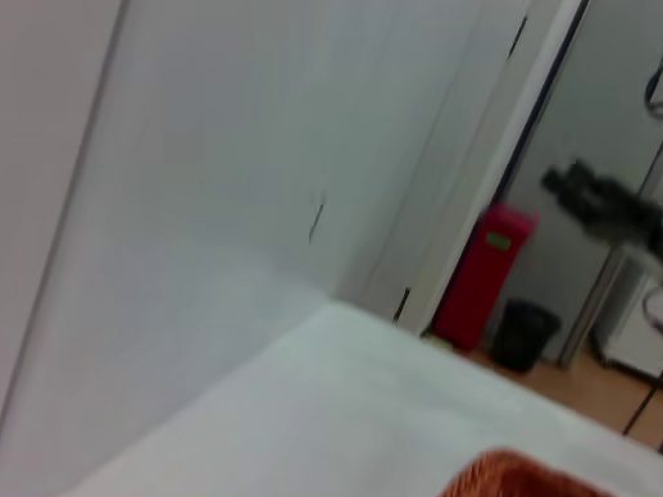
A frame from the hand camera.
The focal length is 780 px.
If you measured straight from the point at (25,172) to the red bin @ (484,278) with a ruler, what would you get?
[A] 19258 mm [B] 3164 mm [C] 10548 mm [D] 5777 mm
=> [B]
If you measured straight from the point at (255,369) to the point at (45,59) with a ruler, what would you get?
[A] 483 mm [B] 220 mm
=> [A]
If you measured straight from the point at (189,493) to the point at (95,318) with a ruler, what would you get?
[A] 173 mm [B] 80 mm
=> [A]
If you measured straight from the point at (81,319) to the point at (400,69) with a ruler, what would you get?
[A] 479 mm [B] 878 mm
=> [A]
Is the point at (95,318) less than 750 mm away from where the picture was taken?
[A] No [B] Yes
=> [B]
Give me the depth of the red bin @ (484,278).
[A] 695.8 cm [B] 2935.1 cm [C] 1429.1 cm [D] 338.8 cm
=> [D]
